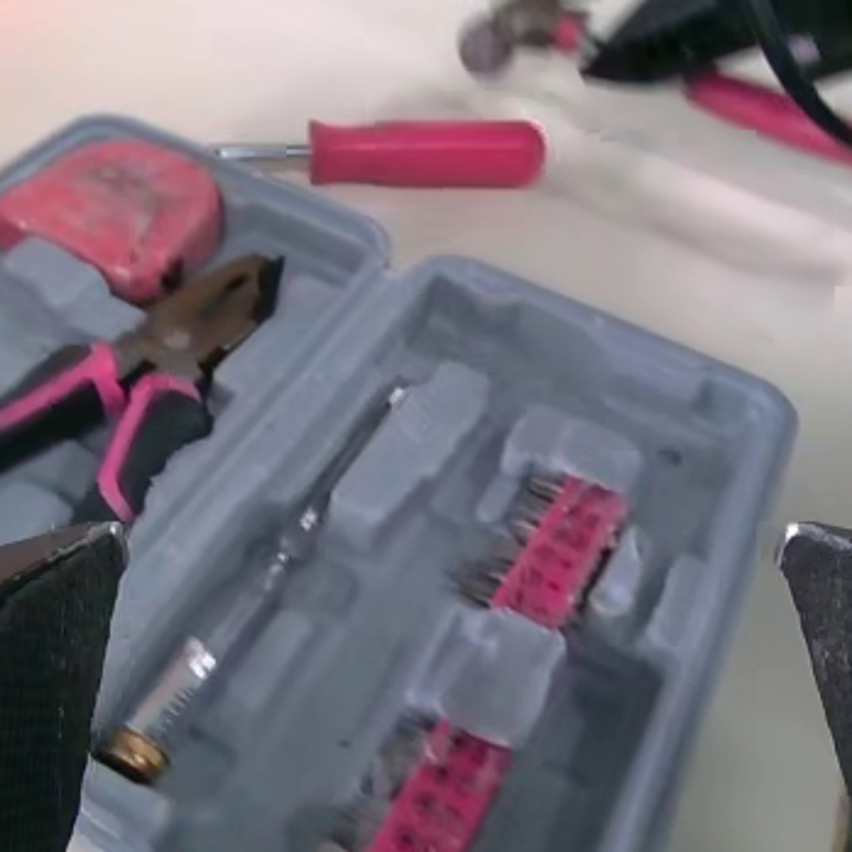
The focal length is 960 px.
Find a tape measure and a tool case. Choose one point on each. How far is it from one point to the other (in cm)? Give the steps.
Tape measure: at (106, 209), depth ≈ 28.4 cm
Tool case: at (735, 422), depth ≈ 27.5 cm
Offset across the image ≈ 19.5 cm
Depth offset = 28.4 - 27.5 = 0.9 cm
Straight-line distance = sqrt(offset across the image^2 + depth offset^2) = sqrt(19.5^2 + 0.9^2) = 19.5 cm
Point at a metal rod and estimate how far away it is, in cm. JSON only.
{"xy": [280, 571], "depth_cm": 22.5}
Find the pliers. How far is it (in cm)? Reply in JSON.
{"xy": [72, 422], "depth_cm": 24.3}
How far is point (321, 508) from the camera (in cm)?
23.7
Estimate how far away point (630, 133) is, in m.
0.387
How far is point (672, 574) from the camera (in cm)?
23.5
